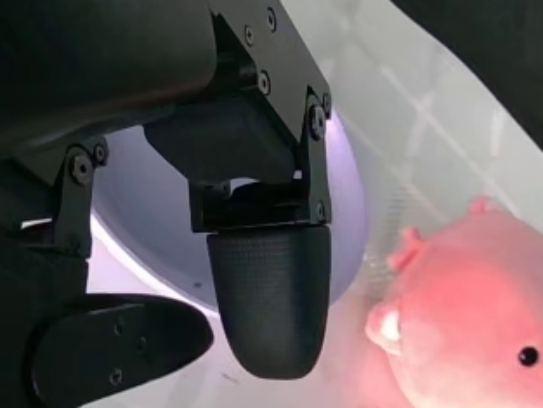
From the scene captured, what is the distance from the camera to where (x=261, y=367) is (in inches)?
5.82

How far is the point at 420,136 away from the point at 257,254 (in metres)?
0.435

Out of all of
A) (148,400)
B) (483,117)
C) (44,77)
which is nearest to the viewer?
(44,77)

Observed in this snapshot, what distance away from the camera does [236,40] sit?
0.116m

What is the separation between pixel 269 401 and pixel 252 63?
23.8cm

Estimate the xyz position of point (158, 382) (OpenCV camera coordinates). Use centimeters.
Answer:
(-4.8, 7.6, 28.6)

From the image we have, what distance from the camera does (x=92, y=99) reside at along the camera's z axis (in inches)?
2.93

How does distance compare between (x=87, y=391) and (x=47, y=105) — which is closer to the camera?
(x=47, y=105)

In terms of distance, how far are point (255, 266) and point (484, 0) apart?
958 mm

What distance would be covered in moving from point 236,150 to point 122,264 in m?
0.176

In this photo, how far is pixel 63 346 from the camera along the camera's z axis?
103mm

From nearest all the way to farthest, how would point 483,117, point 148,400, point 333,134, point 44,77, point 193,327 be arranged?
point 44,77 < point 193,327 < point 148,400 < point 333,134 < point 483,117

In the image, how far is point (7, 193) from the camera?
124mm

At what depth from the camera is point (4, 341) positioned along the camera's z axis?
9.3 centimetres

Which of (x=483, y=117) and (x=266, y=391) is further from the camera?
(x=483, y=117)

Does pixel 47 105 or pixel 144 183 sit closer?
pixel 47 105

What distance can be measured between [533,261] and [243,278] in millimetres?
253

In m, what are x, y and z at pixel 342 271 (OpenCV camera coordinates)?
(0.039, 0.038, 0.382)

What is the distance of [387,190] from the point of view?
487 millimetres

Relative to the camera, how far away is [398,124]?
21.16 inches

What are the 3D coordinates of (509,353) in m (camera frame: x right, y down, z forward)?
(0.114, 0.072, 0.333)

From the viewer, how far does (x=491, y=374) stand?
1.101 ft
